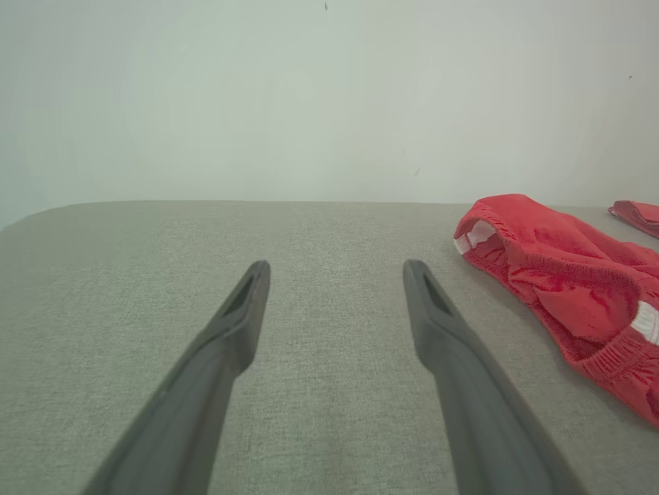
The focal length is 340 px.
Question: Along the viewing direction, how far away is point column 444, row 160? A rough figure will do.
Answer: Roughly 0.63 metres from the viewpoint.

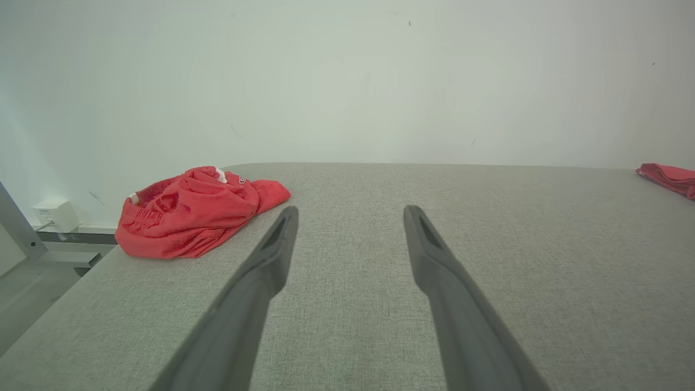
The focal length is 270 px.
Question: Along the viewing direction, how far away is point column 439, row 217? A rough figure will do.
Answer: Roughly 0.32 metres from the viewpoint.

